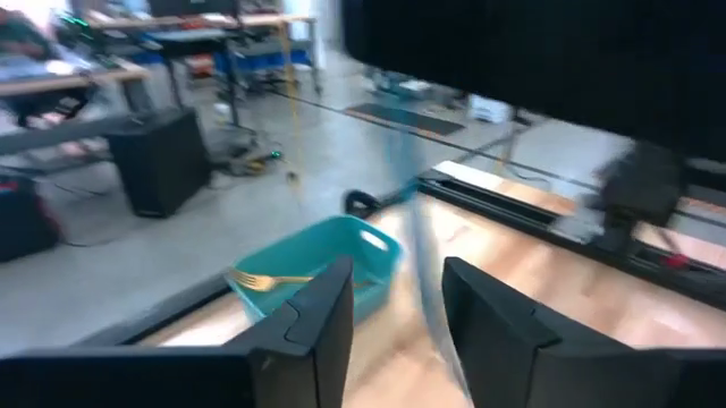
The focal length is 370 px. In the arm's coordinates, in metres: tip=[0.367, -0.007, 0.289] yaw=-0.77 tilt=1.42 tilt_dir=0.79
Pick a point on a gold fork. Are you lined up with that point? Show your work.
Gold fork: at (258, 282)
Going straight down, the gripper lands: below the image
Error right in the image ≈ -0.139 m
Error up in the image ≈ 0.278 m
Image right, in the arm's axes = (cos(yaw), sin(yaw)) = (cos(-0.77), sin(-0.77)) = (0.718, -0.696)
Image up, in the arm's axes = (-sin(yaw), cos(yaw)) = (0.696, 0.718)
Move = error right × image right + error up × image up = -0.139 × (0.718, -0.696) + 0.278 × (0.696, 0.718) = (0.094, 0.296) m
Goal = tip + move = (0.367, -0.007) + (0.094, 0.296) = (0.461, 0.289) m
Distance to move = √(0.094² + 0.296²) = 0.311 m
Lined up (within 0.02 m)? 0.311 ≥ 0.02, so no
